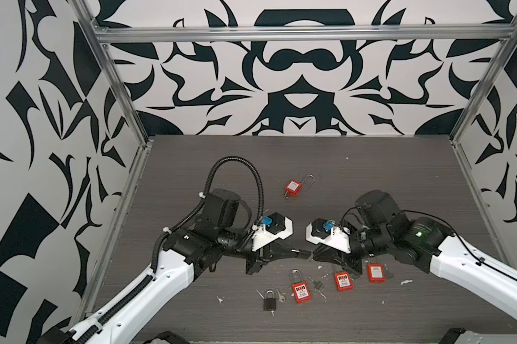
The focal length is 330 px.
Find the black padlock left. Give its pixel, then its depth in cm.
(270, 303), 85.2 cm
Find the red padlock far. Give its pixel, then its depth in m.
(294, 186), 1.081 m
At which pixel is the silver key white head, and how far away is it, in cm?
(318, 285), 88.4 cm
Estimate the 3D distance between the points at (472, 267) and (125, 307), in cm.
50.6
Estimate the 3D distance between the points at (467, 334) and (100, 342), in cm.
65.2
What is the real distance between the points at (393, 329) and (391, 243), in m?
0.365
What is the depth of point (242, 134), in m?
1.270
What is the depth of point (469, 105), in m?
1.163
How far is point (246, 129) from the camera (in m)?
1.265
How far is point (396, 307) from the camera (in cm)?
85.5
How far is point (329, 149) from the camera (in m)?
1.236
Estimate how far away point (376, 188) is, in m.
0.630
